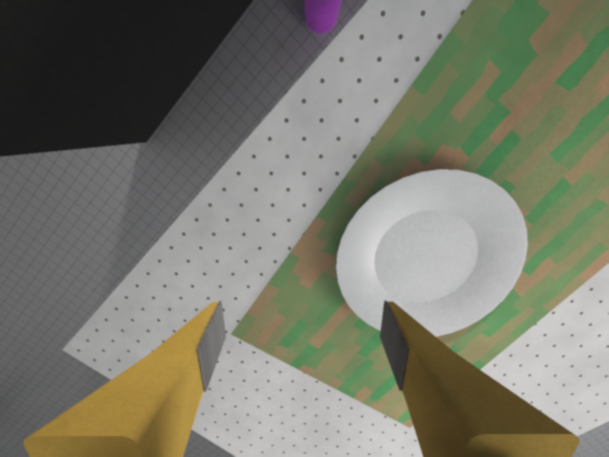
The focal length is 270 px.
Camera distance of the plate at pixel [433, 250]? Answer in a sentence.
The range from the camera to the plate at pixel [433, 250] is 27.5 centimeters.

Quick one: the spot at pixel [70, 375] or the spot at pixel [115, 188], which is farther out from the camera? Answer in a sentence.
Between the spot at pixel [115, 188] and the spot at pixel [70, 375], the object deeper in the scene is the spot at pixel [70, 375].

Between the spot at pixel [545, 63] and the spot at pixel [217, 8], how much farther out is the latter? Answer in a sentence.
The spot at pixel [217, 8] is farther from the camera than the spot at pixel [545, 63] by 42.2 centimeters.

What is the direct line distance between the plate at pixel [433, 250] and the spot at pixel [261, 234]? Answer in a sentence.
A string stretched from the plate at pixel [433, 250] to the spot at pixel [261, 234] would measure 17.4 centimeters.

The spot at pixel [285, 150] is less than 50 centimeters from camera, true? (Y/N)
Y.

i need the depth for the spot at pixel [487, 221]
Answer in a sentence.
The spot at pixel [487, 221] appears at a camera distance of 25.7 centimeters.

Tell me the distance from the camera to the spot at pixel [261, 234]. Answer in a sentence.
The z-distance from the camera to the spot at pixel [261, 234] is 27.7 centimeters.

